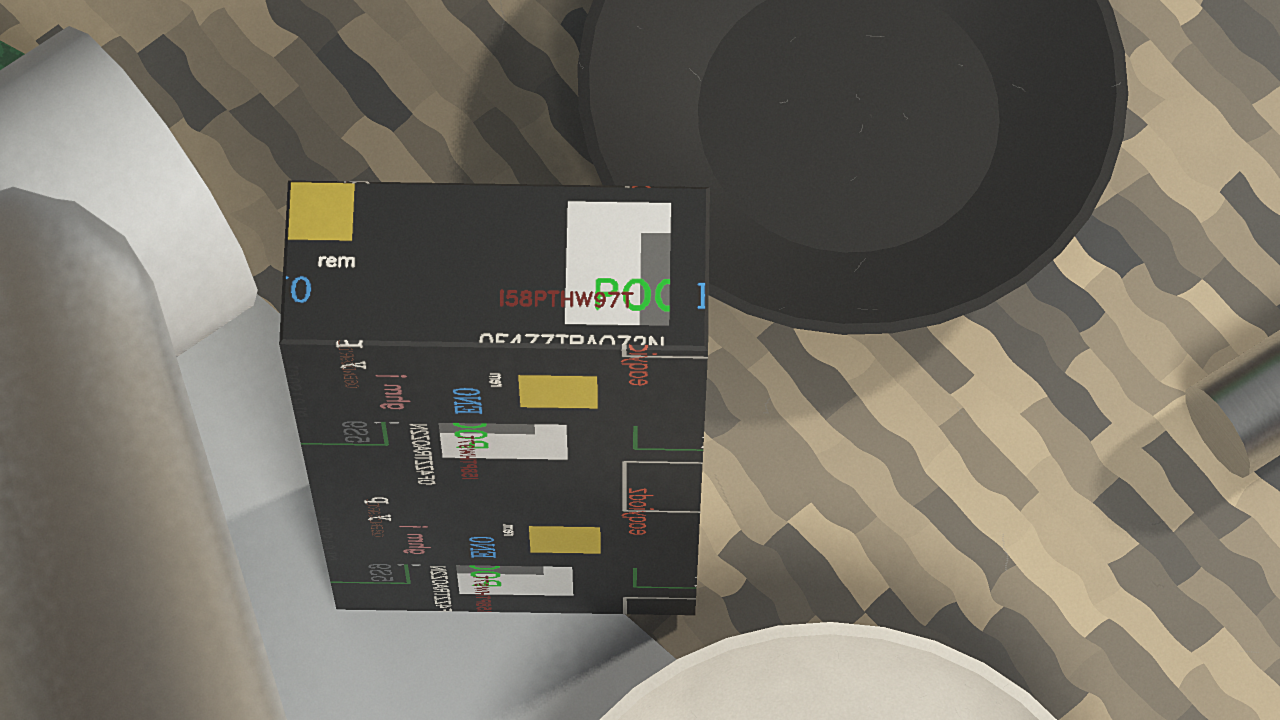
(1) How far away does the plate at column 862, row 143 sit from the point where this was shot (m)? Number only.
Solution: 1.046
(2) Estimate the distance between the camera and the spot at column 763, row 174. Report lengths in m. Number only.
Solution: 1.043
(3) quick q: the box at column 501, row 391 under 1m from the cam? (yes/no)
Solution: yes
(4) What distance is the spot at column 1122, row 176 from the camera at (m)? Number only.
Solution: 1.047
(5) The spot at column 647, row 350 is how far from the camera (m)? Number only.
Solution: 0.835
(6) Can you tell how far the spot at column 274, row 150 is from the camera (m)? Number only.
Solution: 1.049
